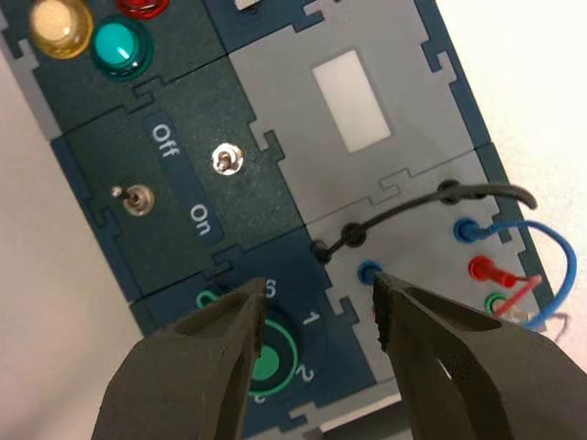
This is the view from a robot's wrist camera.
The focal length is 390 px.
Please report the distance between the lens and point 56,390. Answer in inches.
Somewhere near 12.6 in.
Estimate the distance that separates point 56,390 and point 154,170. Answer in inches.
Somewhere around 9.1 in.
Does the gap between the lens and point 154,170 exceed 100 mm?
yes
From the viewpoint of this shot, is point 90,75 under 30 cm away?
yes
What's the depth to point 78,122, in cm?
Roughly 21.2 cm from the viewpoint.
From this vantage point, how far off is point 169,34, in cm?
Roughly 20.5 cm from the viewpoint.
